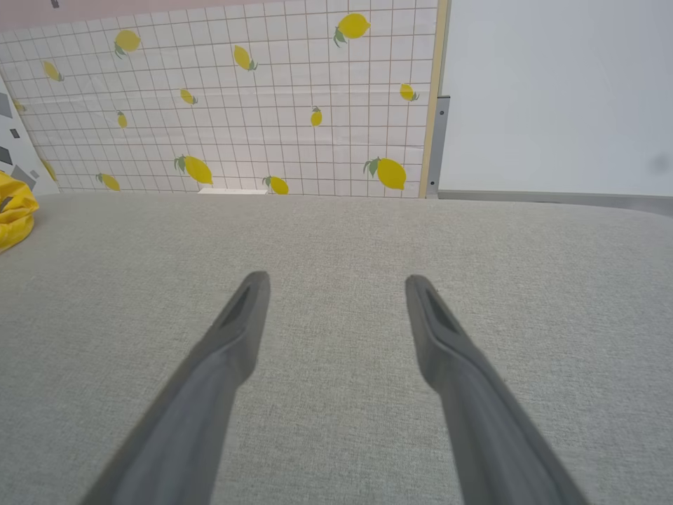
Prompt: How far does point (x=568, y=218) lie from the point of view of this shot? Roughly is fine.
Response: ~42 cm.

Prompt: Is the gap between the camera and point (x=542, y=44) smaller than 50 cm? Reply YES or NO.
Response: NO.

Prompt: Estimate the camera's range to point (x=471, y=125). Roughly is fine.
Response: ~102 cm.

